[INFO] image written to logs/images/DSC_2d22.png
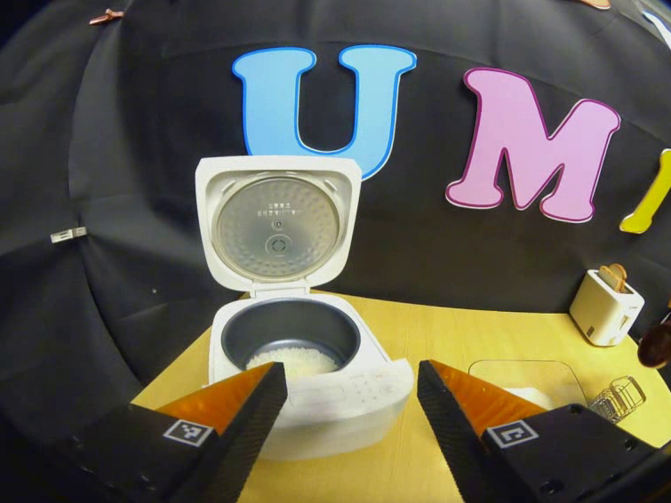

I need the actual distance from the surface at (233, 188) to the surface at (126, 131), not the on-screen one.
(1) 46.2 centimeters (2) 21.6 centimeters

1

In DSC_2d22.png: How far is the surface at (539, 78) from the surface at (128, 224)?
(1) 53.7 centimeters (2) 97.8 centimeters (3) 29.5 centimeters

2

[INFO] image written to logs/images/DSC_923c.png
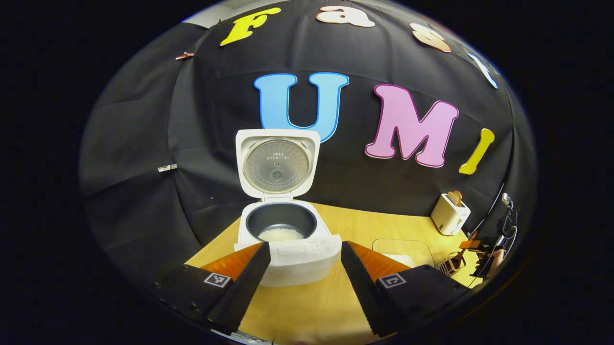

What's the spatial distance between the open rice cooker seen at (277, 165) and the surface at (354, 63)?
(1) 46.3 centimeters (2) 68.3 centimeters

1

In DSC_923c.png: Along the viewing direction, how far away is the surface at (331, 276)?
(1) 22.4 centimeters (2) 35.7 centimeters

2

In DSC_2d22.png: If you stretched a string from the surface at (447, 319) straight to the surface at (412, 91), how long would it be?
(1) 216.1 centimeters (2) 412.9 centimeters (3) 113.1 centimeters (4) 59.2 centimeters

4

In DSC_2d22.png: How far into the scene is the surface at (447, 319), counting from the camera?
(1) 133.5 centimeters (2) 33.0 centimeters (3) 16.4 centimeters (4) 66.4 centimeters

4

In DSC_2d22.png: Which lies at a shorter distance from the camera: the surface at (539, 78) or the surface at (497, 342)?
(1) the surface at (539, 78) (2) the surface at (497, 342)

1

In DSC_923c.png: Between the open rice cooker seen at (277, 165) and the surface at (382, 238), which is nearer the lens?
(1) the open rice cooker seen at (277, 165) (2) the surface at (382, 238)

1

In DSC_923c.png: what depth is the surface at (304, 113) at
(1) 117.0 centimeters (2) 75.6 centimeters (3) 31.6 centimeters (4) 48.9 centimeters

4

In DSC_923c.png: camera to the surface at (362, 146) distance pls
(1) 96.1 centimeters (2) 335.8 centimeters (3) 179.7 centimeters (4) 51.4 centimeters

4

